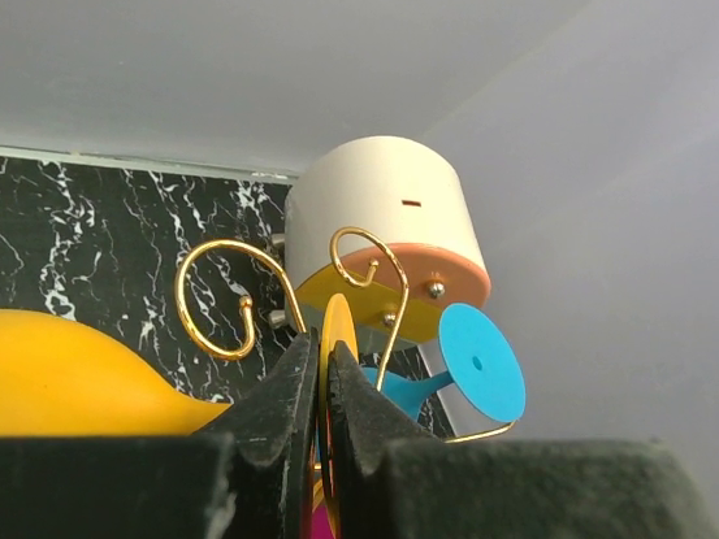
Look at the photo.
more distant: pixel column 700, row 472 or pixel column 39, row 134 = pixel column 700, row 472
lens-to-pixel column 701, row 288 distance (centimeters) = 63.2
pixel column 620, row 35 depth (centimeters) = 69.4
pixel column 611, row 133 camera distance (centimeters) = 69.9
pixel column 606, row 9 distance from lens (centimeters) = 70.6
